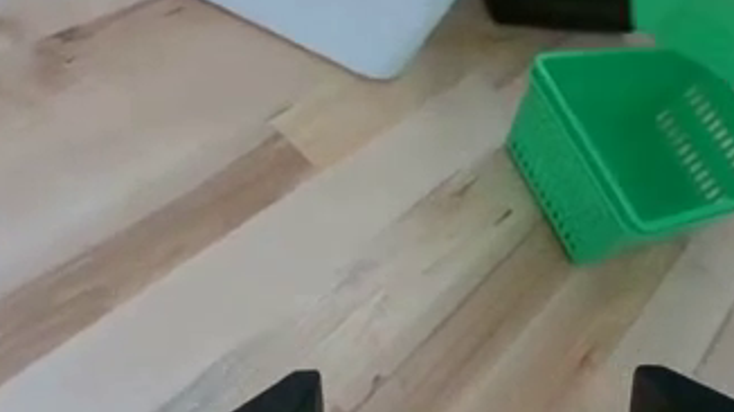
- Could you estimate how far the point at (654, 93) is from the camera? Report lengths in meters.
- Looks like 0.470m.
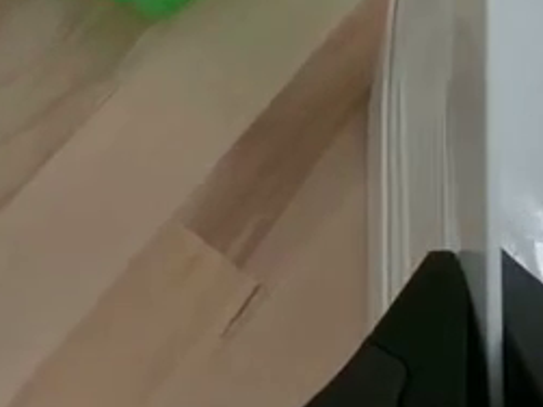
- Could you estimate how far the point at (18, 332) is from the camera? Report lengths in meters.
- Looks like 0.248m.
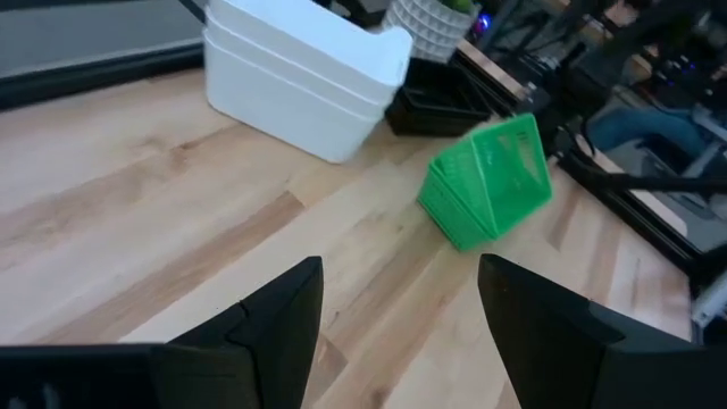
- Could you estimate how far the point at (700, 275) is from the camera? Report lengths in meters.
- Looks like 0.629m.
